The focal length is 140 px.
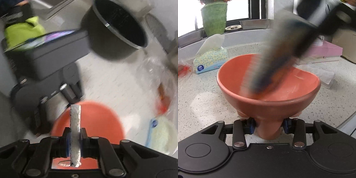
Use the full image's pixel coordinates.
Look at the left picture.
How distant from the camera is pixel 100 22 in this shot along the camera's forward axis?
311mm

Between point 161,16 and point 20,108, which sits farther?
point 161,16

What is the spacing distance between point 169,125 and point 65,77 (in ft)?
1.165

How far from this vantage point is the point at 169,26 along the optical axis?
649mm

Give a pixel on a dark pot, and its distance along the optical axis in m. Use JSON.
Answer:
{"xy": [117, 34], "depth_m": 0.315}

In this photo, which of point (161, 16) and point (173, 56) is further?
point (161, 16)

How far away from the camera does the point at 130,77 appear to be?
0.463 metres

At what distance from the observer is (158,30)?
588 mm

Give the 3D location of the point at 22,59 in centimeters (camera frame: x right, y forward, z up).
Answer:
(-6.1, 11.9, 2.9)

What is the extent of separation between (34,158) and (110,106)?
32.4 centimetres

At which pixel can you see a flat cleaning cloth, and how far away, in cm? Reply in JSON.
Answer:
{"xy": [75, 122], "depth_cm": 11.6}

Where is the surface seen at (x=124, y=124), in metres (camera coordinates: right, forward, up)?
(0.100, 0.378, -0.098)

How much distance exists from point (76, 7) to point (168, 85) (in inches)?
17.90

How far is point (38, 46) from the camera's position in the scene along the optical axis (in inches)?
4.52

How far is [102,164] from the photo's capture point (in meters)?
0.062

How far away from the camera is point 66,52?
0.138m

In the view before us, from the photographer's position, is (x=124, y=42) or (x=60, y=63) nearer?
(x=60, y=63)

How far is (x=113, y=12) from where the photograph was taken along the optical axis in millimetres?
440

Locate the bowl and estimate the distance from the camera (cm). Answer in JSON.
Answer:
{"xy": [102, 119], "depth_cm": 24.9}

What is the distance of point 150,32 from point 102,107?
17.91 inches
